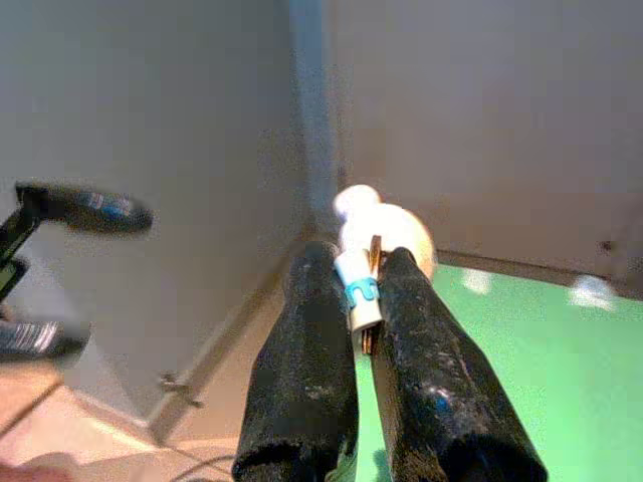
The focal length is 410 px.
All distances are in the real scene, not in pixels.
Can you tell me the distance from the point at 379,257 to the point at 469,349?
0.105 ft

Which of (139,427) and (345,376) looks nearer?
(345,376)

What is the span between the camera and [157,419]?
35.54 inches

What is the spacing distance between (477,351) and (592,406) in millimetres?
418

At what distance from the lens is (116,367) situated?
2.693 feet

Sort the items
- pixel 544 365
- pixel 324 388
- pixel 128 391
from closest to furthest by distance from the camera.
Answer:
pixel 324 388, pixel 544 365, pixel 128 391

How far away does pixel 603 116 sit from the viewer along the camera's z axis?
0.89m

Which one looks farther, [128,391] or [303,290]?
[128,391]

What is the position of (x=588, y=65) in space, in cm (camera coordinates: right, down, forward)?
(57.1, -36.1, 86.3)

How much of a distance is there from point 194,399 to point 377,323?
1.02m

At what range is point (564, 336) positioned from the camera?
454 millimetres

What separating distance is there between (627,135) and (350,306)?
1082mm

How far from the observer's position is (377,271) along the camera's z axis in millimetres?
86

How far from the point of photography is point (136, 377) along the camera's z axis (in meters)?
0.87

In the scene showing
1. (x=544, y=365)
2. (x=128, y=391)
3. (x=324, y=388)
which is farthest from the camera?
(x=128, y=391)

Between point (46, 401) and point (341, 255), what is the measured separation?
128.4 centimetres

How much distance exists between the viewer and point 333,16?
1003 mm

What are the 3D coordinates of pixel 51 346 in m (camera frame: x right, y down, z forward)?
(-0.112, 0.047, 0.169)

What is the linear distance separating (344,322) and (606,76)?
3.463 ft

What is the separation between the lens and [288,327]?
0.07 meters

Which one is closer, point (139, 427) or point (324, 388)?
point (324, 388)

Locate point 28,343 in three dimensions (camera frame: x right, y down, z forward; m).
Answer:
(-0.122, 0.045, 0.169)

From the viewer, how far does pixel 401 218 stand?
11.7 cm
